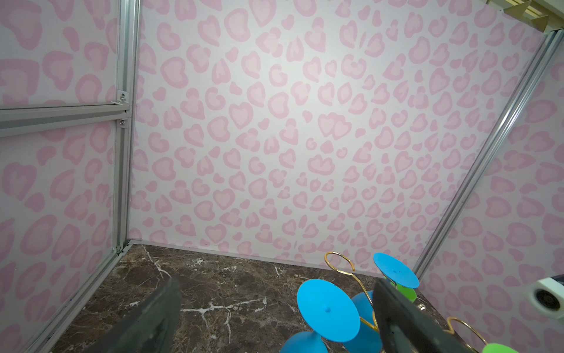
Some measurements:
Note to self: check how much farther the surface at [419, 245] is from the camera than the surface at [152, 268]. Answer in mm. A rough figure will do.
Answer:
292
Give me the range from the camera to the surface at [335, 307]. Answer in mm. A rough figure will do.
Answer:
243
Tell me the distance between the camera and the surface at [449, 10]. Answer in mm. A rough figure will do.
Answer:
592
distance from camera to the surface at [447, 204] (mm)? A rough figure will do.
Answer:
815
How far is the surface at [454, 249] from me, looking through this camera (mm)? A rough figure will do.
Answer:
795
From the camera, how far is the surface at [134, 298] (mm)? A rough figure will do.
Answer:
487
